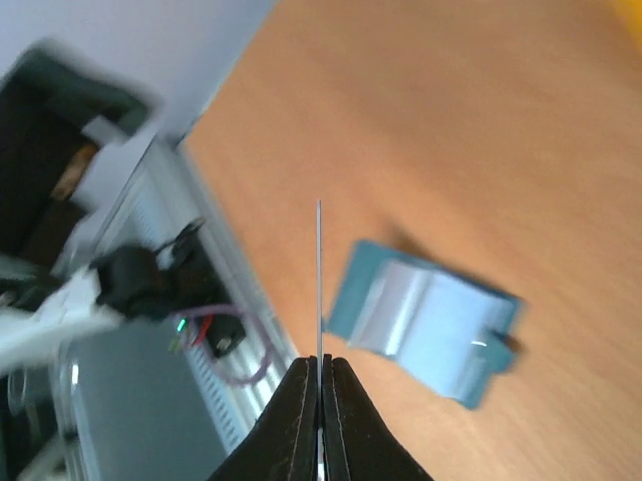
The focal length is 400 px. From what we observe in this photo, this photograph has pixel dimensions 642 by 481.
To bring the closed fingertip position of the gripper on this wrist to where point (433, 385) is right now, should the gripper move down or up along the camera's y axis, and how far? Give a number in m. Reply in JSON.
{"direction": "down", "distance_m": 0.096}

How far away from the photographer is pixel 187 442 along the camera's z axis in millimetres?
556

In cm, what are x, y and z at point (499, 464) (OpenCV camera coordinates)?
(14.8, 18.5, 31.8)

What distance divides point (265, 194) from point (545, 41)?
0.341 m

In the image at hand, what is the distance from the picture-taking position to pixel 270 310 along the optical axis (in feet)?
1.610

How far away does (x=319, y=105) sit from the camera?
0.479m

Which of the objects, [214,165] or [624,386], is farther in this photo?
[214,165]

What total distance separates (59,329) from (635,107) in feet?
1.886

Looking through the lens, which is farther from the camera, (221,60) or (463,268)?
(221,60)

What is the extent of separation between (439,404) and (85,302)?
0.381m

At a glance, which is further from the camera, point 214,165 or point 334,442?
point 214,165

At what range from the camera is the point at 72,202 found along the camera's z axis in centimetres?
23.6

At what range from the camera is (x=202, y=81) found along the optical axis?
0.665 meters

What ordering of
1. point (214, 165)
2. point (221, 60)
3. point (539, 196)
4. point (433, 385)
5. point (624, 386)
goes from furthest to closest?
point (221, 60) > point (214, 165) > point (433, 385) > point (539, 196) > point (624, 386)

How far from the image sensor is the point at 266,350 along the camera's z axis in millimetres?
485

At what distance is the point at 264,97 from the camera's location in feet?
1.781

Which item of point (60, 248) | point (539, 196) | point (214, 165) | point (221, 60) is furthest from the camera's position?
point (221, 60)

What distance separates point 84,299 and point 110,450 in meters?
0.403

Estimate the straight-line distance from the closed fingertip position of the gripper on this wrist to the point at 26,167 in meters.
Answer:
0.210

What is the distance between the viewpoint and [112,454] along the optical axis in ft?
2.203

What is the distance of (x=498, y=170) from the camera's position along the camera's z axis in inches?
13.59

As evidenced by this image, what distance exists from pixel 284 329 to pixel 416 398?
0.175 m

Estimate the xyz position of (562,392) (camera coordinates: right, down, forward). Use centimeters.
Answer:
(18.6, 11.8, 29.8)

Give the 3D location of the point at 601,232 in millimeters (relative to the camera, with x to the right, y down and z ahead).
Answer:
(214, -3, 294)

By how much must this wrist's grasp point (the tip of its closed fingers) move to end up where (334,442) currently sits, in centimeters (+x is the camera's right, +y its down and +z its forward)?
(0.2, -0.1, -3.3)

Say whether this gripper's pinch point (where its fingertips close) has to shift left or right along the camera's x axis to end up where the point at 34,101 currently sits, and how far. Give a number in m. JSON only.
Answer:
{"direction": "left", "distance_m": 0.153}

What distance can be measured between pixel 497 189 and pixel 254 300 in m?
0.318
